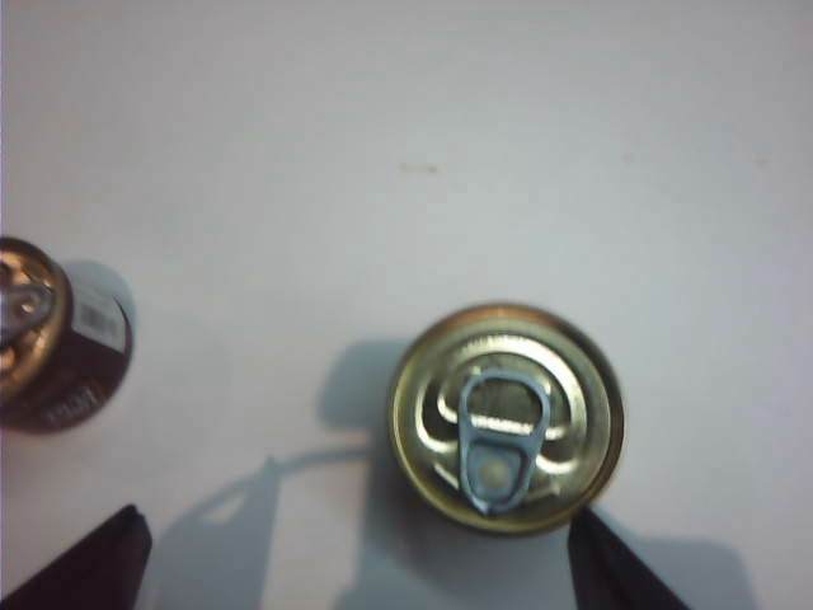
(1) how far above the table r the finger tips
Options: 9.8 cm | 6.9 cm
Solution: 6.9 cm
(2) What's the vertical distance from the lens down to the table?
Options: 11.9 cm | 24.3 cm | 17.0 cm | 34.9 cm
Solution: 17.0 cm
